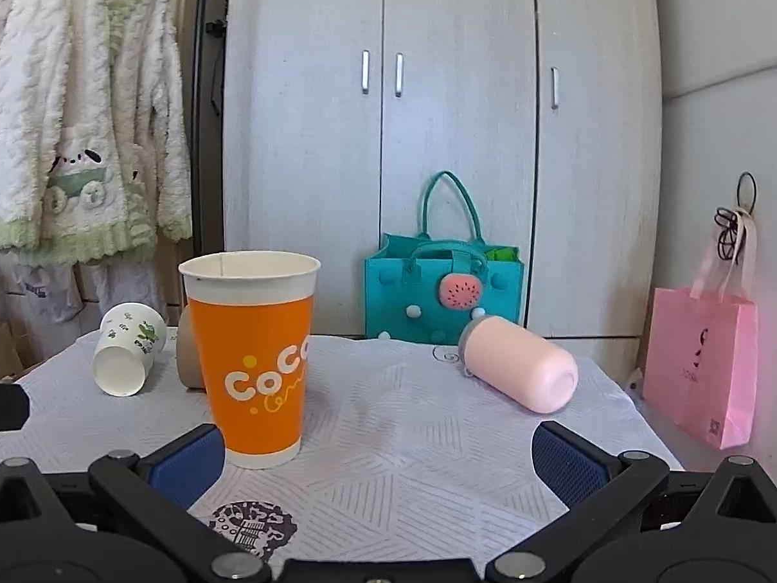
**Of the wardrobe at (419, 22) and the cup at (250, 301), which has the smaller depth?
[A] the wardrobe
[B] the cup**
B

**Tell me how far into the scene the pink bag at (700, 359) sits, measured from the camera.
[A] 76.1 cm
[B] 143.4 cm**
A

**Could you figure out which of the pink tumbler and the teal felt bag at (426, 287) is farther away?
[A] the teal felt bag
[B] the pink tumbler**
A

